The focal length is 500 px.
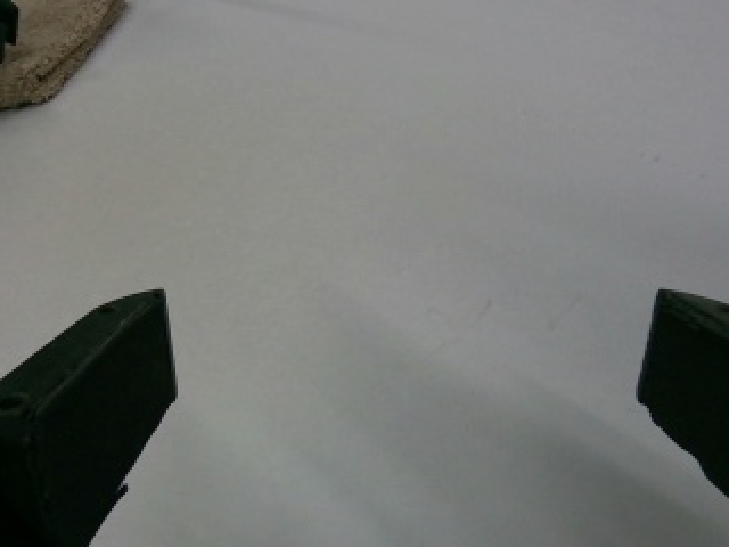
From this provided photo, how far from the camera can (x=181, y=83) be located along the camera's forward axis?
0.264 metres

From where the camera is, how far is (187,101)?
252mm

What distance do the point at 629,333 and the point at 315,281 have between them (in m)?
0.095

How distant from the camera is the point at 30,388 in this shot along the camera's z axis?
6.0 cm

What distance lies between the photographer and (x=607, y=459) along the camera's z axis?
118 millimetres

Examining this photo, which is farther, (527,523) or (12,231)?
(12,231)

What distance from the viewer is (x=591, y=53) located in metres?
0.208

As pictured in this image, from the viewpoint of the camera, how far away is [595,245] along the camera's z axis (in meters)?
0.153

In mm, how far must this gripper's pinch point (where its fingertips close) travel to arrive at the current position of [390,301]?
44

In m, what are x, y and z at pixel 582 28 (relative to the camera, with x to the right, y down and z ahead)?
(0.097, -0.109, 0.220)

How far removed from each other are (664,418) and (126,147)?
0.243m

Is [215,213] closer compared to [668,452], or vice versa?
[668,452]

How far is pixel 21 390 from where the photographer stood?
2.35 inches

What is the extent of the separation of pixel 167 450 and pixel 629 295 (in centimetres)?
14.0

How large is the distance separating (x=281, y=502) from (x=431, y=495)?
39 mm

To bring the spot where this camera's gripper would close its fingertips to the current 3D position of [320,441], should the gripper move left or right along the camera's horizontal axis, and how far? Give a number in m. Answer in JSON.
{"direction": "left", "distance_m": 0.020}

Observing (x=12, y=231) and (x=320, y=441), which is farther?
(x=12, y=231)

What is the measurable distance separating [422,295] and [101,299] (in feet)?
0.388

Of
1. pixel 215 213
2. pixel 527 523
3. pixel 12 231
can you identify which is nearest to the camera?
pixel 527 523

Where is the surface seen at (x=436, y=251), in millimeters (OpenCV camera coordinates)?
(24, -7, 164)

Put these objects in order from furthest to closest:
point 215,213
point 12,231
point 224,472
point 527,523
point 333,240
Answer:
1. point 12,231
2. point 215,213
3. point 333,240
4. point 224,472
5. point 527,523

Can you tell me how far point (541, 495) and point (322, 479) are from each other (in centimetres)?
5.4

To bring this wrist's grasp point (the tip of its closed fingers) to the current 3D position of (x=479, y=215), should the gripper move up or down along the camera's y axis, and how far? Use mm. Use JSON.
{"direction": "up", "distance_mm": 28}

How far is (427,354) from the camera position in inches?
5.63

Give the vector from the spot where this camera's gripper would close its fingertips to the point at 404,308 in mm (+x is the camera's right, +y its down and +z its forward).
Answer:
(5, 2, 41)

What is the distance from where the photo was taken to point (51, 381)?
0.203 feet

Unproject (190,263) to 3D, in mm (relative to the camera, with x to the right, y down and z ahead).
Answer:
(-65, -4, 183)
